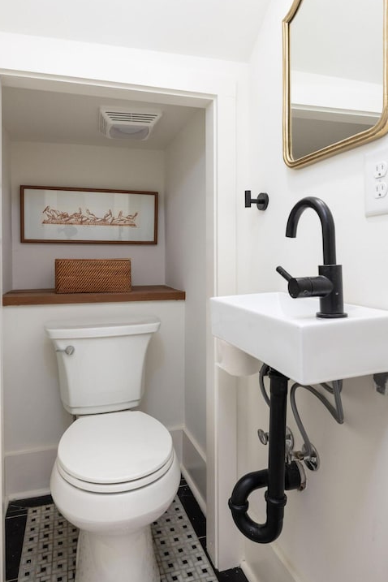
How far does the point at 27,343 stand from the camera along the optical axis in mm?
1805

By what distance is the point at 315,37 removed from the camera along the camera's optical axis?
3.25 ft

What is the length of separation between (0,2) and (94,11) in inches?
10.6

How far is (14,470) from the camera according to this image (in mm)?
1843

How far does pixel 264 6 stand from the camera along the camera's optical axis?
120 cm

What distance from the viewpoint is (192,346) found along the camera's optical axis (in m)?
1.94

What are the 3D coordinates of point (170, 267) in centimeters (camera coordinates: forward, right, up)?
(225, -14, 14)

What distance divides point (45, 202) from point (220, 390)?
139 cm

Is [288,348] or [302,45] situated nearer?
[288,348]

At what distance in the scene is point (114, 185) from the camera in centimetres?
222

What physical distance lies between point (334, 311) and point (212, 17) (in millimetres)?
1031

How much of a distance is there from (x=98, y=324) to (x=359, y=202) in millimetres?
1168

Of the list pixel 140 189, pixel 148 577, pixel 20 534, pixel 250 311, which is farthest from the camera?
pixel 140 189

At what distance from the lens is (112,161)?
7.25 feet

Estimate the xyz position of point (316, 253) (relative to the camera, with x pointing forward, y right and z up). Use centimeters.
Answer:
(104, 32, 10)

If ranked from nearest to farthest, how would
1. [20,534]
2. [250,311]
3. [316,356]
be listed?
[316,356], [250,311], [20,534]

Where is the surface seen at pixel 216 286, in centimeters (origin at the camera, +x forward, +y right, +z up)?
(140, 8, 2)

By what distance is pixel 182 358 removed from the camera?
2095 millimetres

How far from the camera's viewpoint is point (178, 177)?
2049 mm

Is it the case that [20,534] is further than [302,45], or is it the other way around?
[20,534]

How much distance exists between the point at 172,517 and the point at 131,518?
688mm

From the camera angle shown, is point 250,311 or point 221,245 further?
point 221,245

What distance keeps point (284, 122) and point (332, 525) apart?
1.07 m
